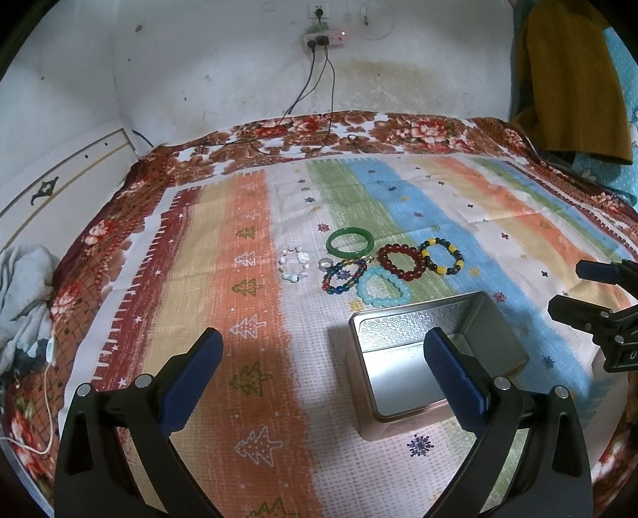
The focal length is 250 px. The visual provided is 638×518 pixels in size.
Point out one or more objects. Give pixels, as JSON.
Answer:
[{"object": "small ring", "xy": [325, 262]}]

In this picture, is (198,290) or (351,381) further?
(198,290)

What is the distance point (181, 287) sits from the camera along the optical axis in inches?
13.02

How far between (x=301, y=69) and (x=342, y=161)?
0.578m

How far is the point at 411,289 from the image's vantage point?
0.310 m

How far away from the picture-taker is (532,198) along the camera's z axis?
52.3 centimetres

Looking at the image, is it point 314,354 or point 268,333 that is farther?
point 268,333

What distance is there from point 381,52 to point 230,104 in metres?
0.735

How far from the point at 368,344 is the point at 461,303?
102mm

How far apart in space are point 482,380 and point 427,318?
0.161 metres

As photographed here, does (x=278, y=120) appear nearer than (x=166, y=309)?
No

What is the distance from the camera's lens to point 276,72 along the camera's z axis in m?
0.844

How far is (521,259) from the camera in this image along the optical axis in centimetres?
33.2

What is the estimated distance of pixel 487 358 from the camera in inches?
7.54

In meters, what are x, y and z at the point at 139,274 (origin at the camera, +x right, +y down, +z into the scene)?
(-0.319, 0.027, 0.358)

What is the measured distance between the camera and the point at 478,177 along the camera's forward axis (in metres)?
0.616

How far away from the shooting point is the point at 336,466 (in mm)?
148

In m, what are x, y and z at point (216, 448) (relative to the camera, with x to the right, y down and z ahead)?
(-0.092, 0.167, 0.158)
